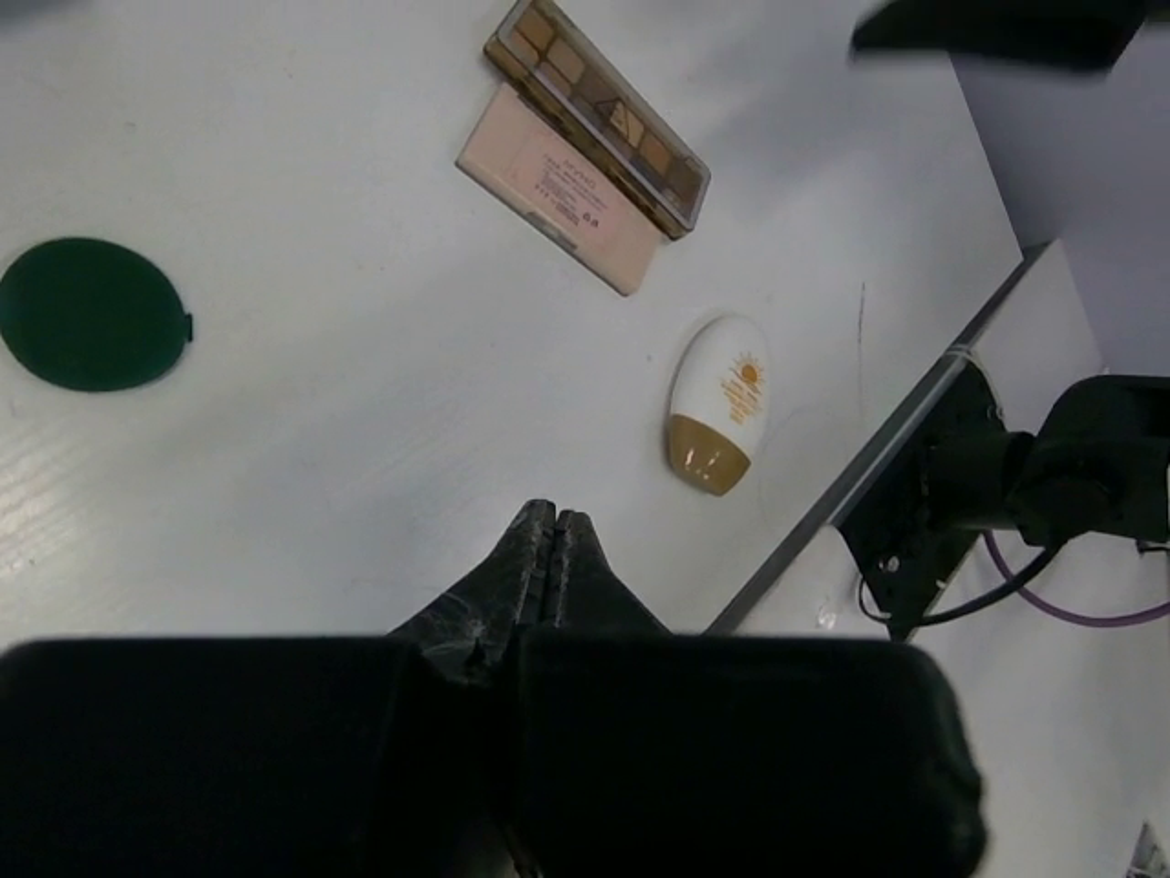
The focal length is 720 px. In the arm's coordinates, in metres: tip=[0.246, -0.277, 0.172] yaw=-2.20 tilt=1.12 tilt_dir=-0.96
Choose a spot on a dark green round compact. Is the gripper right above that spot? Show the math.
Dark green round compact: pixel (95, 321)
Going straight down, the gripper lands at: (343, 531)
Error right in the picture ~ -0.087 m
Error up in the picture ~ 0.067 m
Picture right, in the arm's axes = (cos(yaw), sin(yaw)) = (cos(-2.20), sin(-2.20)) = (-0.589, -0.808)
Picture up, in the arm's axes = (-sin(yaw), cos(yaw)) = (0.808, -0.589)
Move = error right * picture right + error up * picture up = -0.087 * (-0.589, -0.808) + 0.067 * (0.808, -0.589) = (0.105, 0.031) m
New position = tip + move = (0.246, -0.277) + (0.105, 0.031) = (0.351, -0.246) m
Length of the move = sqrt(0.105**2 + 0.031**2) = 0.109 m
Lined up (within 0.02 m)? 0.109 >= 0.02, so no
